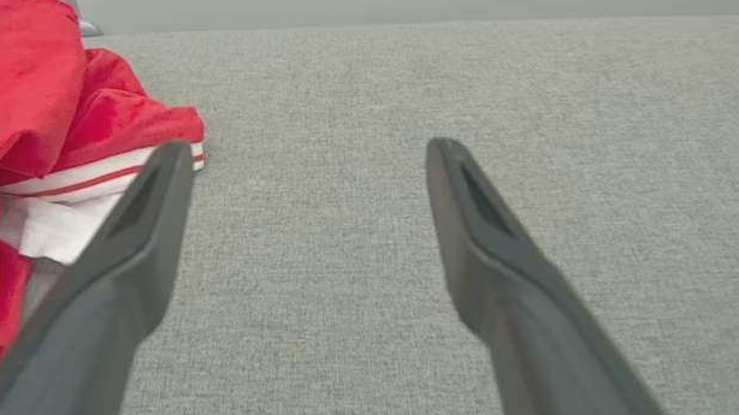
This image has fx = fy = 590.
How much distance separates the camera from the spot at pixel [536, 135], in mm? 334 mm
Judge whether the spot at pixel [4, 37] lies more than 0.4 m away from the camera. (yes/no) no
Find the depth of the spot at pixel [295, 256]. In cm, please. 27.1 cm
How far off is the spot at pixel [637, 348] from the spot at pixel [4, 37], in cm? 31.3 cm
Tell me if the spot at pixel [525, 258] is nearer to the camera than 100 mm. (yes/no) yes
